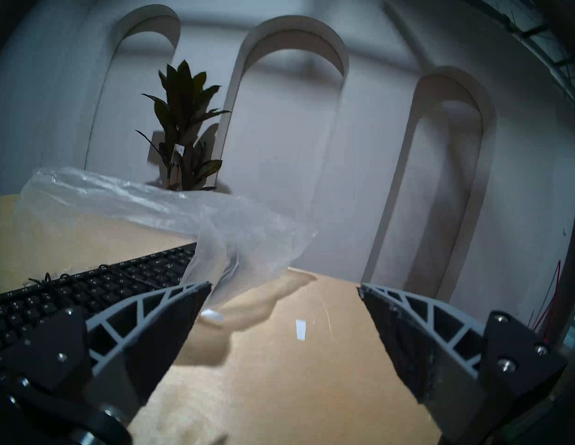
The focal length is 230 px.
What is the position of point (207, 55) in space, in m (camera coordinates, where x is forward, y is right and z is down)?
(1.464, -0.576, -1.203)

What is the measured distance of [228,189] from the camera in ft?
5.91

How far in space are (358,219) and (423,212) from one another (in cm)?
63.2

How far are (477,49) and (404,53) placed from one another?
73.1 centimetres

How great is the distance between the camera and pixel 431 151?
1718 millimetres

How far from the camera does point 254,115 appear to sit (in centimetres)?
171.2

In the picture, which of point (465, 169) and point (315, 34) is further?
point (465, 169)

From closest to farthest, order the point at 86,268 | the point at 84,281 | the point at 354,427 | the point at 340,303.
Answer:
the point at 354,427
the point at 84,281
the point at 86,268
the point at 340,303

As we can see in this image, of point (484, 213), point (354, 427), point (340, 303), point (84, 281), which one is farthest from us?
point (484, 213)

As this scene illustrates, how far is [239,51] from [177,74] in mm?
548

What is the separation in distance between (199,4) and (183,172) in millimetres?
1337

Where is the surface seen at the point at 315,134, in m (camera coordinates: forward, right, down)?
(1.723, 0.215, -0.681)

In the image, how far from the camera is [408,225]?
5.932 ft

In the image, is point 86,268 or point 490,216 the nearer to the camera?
point 86,268

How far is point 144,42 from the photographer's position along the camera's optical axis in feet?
5.26

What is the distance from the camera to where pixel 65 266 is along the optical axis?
0.28 meters

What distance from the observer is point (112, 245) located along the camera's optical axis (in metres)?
0.39

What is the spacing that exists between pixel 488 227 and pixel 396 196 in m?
0.79

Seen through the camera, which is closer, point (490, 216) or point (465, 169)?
point (490, 216)

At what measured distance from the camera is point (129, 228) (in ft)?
1.64

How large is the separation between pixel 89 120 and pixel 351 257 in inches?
100.77

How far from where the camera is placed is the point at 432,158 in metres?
1.73

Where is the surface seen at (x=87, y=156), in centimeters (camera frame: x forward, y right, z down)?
(176.3, -182.3, -60.4)
